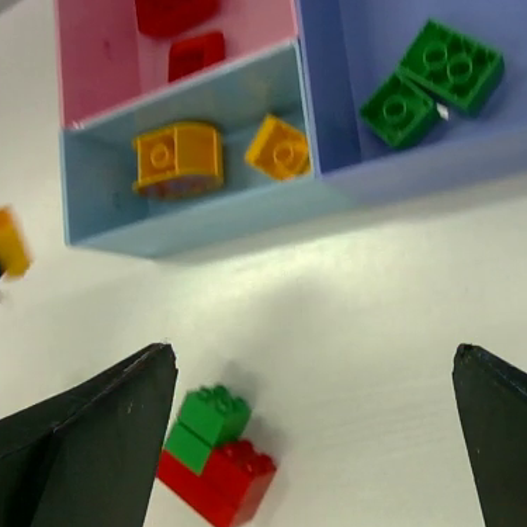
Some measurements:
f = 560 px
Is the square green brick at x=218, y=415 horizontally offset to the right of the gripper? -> no
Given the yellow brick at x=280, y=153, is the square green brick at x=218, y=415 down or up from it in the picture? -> down
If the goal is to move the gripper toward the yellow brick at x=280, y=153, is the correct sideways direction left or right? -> left
